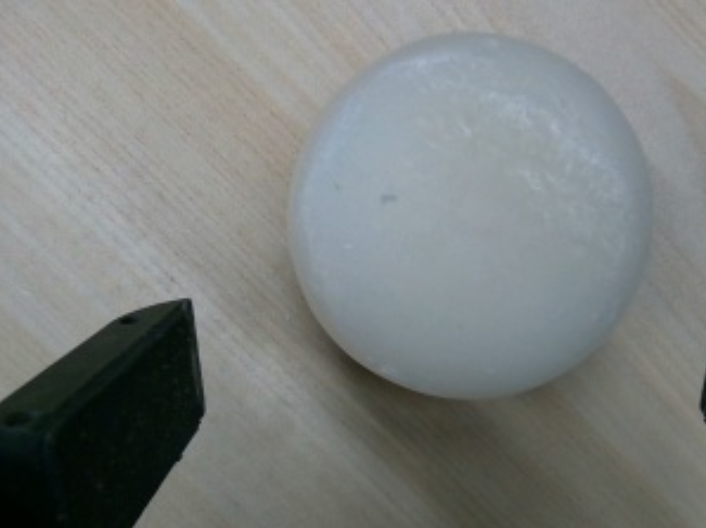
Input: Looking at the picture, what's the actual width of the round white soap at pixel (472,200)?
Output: 61 mm
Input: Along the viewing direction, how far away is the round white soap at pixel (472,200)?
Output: 87 mm
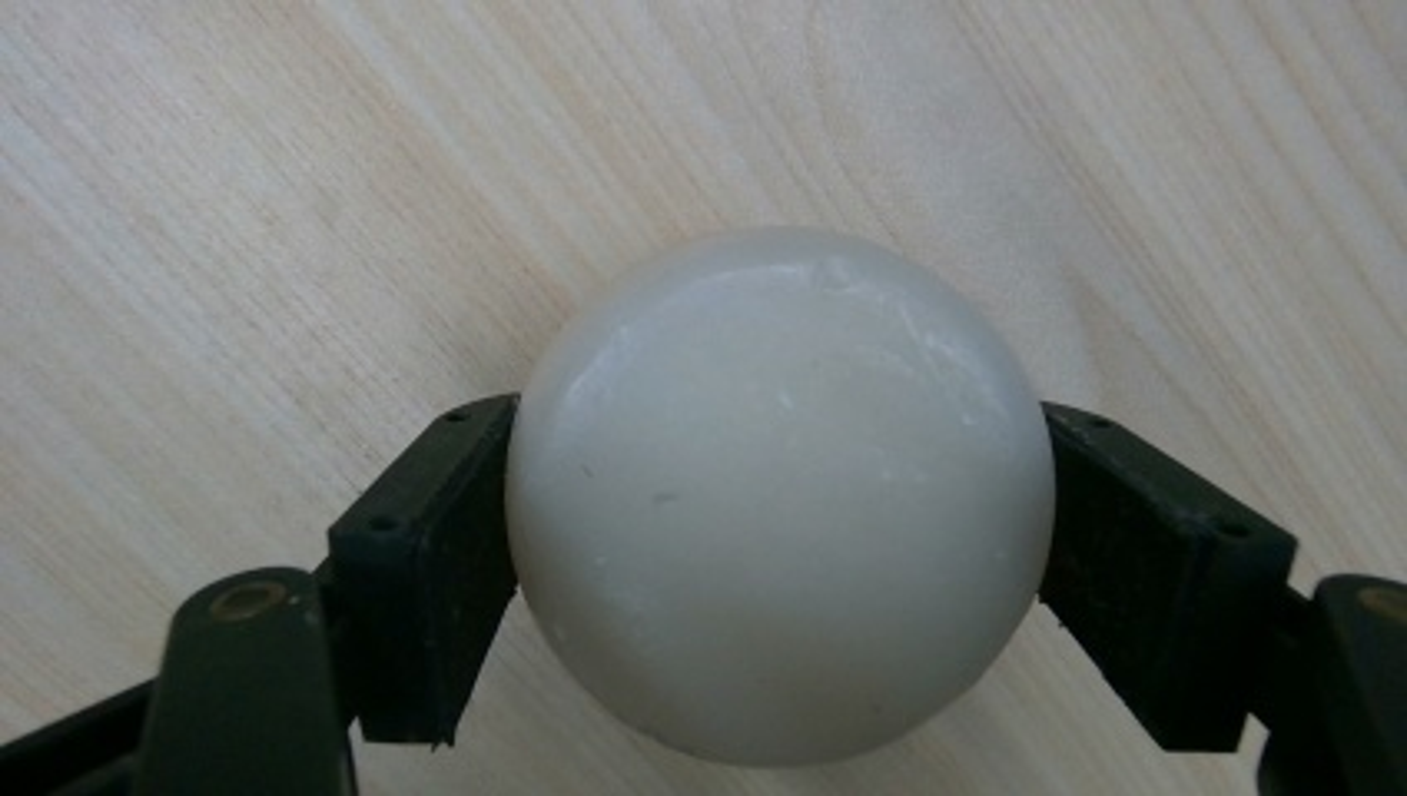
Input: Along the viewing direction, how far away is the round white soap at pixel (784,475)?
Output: 75 mm
